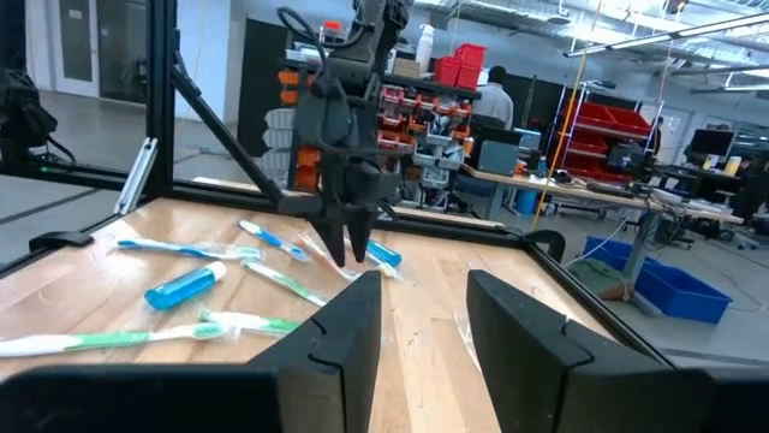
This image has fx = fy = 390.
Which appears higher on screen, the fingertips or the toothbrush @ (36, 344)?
the fingertips
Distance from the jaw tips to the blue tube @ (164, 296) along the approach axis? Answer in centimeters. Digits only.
25
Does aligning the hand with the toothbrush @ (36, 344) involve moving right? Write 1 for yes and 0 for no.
0
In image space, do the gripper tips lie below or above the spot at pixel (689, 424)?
above
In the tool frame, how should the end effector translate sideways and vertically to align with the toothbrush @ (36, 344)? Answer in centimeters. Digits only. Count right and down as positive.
(-30, 15)
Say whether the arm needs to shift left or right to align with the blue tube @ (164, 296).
left
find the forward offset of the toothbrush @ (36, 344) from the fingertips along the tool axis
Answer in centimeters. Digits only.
16
